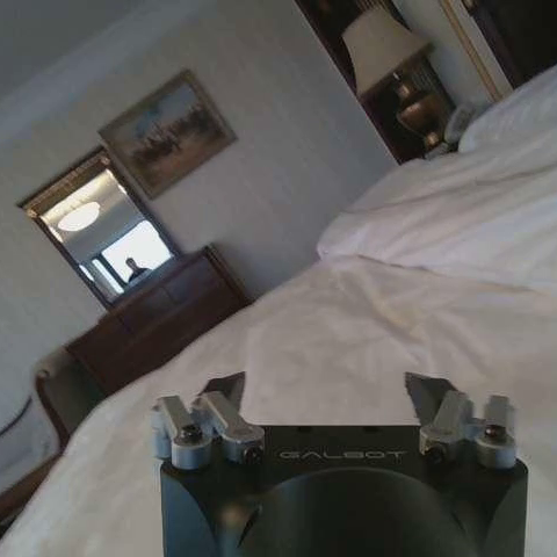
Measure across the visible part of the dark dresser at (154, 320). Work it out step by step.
Physical size ~ 115.2 cm
Edge pixels: (86, 369), (227, 269)
Size in pixels = sqrt((227 - 86)**2 + (369 - 269)**2) = 173 px
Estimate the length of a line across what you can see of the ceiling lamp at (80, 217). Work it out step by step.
Physical size ~ 31.2 cm
Edge pixels: (63, 229), (99, 205)
Size in pixels = sqrt((99 - 63)**2 + (229 - 205)**2) = 43 px
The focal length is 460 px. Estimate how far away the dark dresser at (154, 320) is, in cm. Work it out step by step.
Distance from the camera = focal length * physical size / size in pixels = 460 * 115.2 / 173 = 306.3 cm
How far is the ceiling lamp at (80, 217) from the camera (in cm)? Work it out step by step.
Distance from the camera = focal length * physical size / size in pixels = 460 * 31.2 / 43 = 333.8 cm
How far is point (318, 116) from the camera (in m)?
3.477
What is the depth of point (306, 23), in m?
3.386
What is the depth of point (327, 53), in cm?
342.4
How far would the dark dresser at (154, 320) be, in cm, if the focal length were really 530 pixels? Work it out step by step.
Distance from the camera = focal length * physical size / size in pixels = 530 * 115.2 / 173 = 352.9 cm
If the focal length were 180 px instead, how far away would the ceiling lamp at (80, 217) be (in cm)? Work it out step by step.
Distance from the camera = focal length * physical size / size in pixels = 180 * 31.2 / 43 = 130.6 cm
